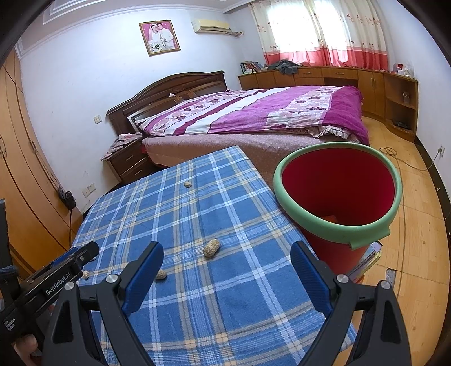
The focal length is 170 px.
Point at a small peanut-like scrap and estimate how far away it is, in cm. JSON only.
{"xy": [213, 244], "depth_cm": 23.8}
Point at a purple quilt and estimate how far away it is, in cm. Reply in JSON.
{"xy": [306, 103], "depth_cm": 93.0}
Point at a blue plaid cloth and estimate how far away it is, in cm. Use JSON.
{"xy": [240, 307], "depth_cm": 17.0}
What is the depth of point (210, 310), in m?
0.173
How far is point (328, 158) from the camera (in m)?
0.348
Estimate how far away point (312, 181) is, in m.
0.384
